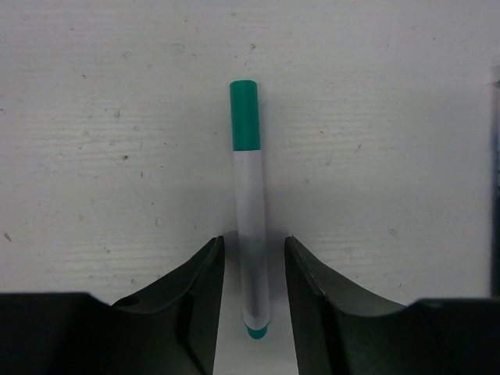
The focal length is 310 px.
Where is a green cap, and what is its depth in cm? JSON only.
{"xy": [245, 129], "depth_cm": 13.8}
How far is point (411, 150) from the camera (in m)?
0.147
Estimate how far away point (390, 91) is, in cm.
14.3
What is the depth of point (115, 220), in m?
0.152
